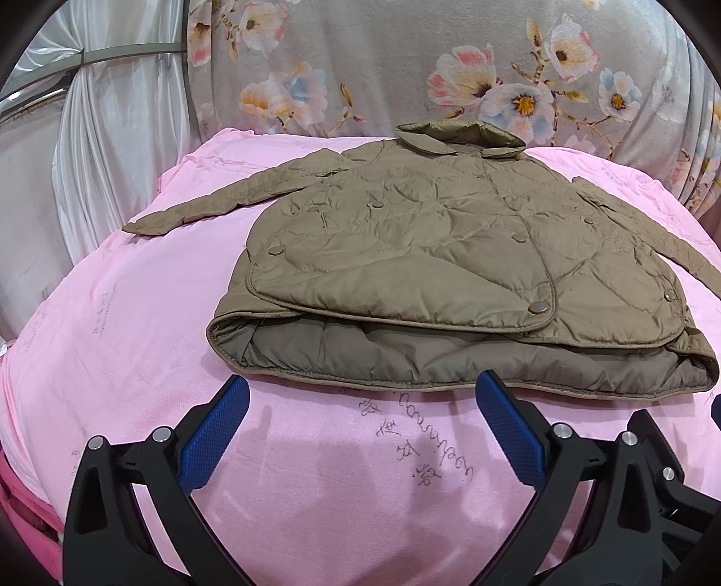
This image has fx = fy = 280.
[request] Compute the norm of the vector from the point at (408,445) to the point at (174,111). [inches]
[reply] Somewhere around 33.5 inches.
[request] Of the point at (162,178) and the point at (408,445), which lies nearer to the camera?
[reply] The point at (408,445), it seems.
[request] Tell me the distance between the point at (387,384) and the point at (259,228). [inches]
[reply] Roughly 8.4 inches.
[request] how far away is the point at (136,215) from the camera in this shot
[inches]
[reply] The camera is 18.6 inches from the point at (136,215).
